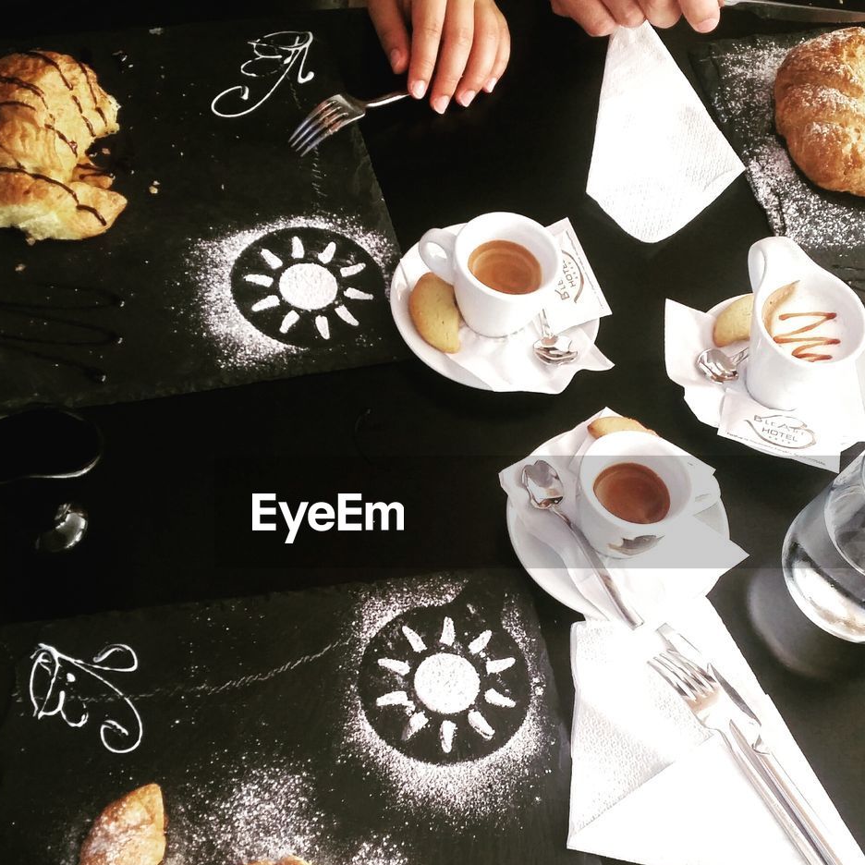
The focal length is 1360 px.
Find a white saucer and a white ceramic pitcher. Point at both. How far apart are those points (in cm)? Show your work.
White saucer: pixel (556, 566), depth ≈ 71.2 cm
White ceramic pitcher: pixel (776, 358), depth ≈ 74.2 cm
Offset across the image ≈ 16.8 cm
Depth offset = 74.2 - 71.2 = 3.0 cm
Straight-line distance = sqrt(offset across the image^2 + depth offset^2) = sqrt(16.8^2 + 3.0^2) = 17.1 cm
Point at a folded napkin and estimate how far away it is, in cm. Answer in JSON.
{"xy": [682, 768], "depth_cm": 67.8}
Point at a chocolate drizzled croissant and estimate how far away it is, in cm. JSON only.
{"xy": [38, 147], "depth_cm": 79.3}
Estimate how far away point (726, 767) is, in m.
0.683
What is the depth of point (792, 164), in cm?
89.9
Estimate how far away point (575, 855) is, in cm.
65.8
